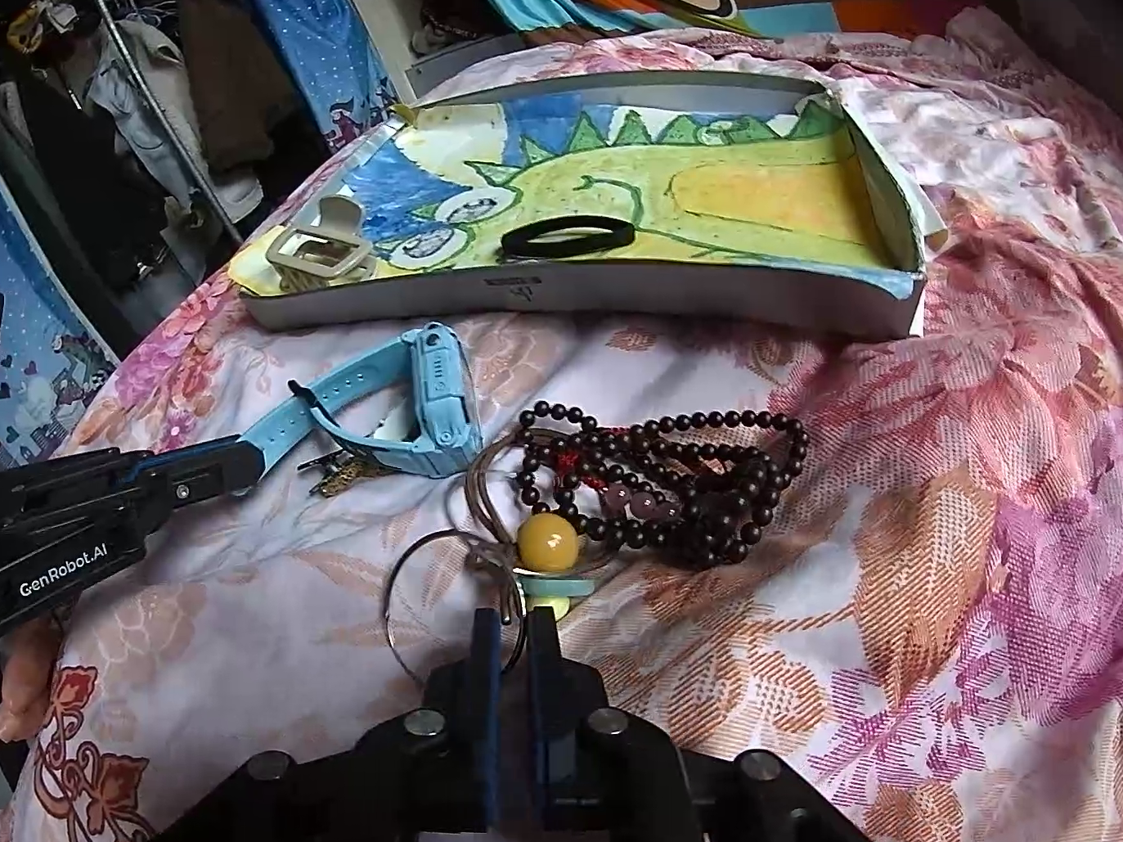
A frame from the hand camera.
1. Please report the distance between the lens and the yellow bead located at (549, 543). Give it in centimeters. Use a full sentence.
In this image, the depth of the yellow bead located at (549, 543) is roughly 13.3 centimetres.
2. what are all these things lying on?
they're on a pink and white floral fabric that looks like bedding.
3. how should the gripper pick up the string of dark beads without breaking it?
gently, without yanking the cord
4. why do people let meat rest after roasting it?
resting helps the meat hold on to its juices when it's cut.
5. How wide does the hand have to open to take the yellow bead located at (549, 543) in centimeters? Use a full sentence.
From the image, the width of the yellow bead located at (549, 543) is estimated at 1.7 centimetres.
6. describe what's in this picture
two black gripper arms are reaching toward a light blue watch and some beaded jewelry, with a shallow box decorated with a green and yellow dinosaur-like drawing behind them.
